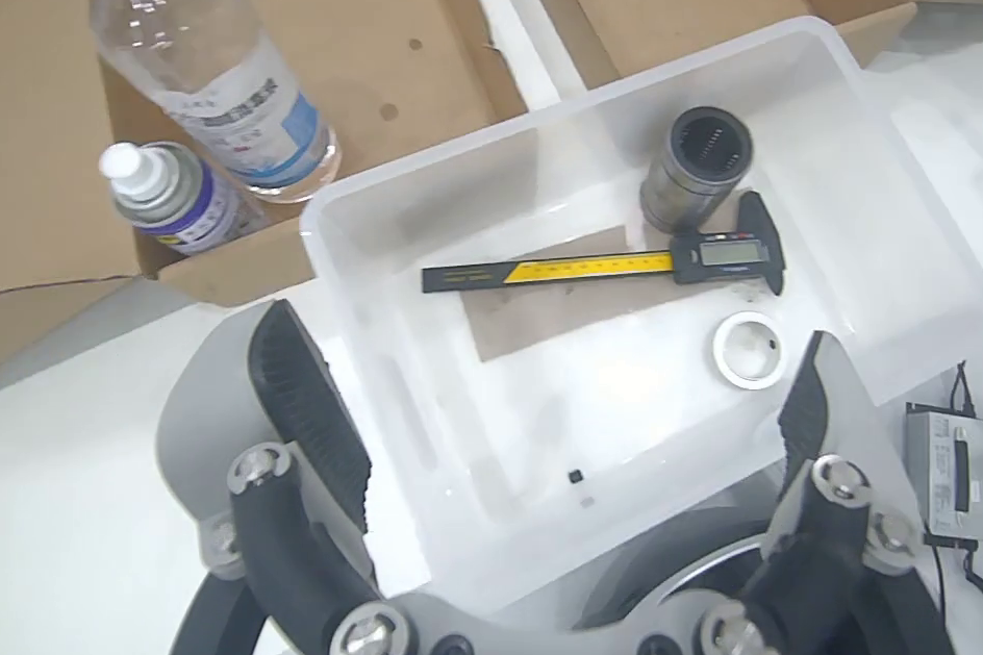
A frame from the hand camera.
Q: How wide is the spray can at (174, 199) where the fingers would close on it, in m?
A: roughly 0.042 m
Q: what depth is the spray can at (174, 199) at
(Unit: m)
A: 0.220 m.
